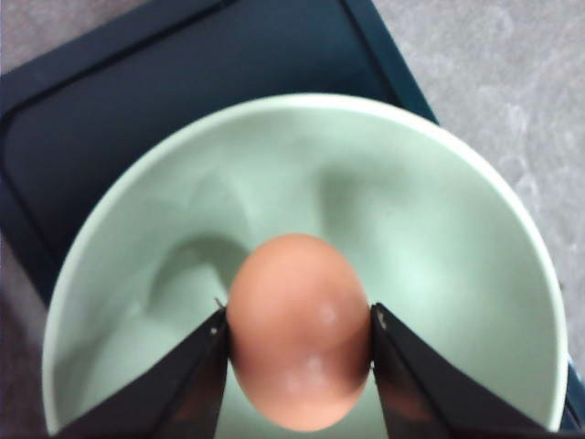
Are the camera and the surface at (314, 193) less than 8 centimetres apart? Return a boolean. False
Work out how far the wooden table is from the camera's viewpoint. This image doesn't seem to have a wooden table in it.
